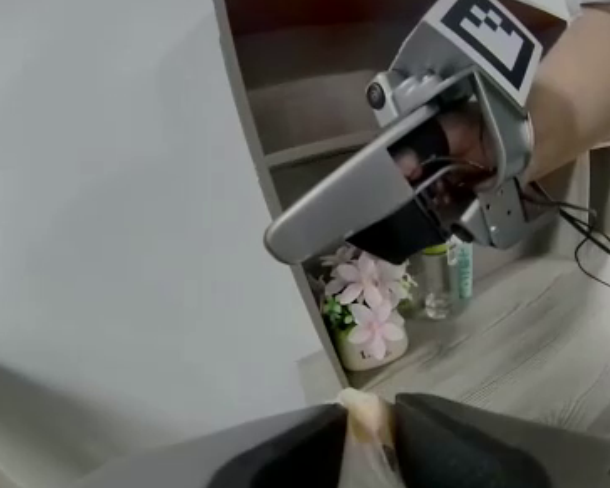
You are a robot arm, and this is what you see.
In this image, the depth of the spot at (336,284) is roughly 32.4 cm.
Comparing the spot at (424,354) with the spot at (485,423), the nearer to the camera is the spot at (485,423).
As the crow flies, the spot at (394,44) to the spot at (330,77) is 13.0 cm.
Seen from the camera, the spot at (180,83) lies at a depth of 34.4 cm.
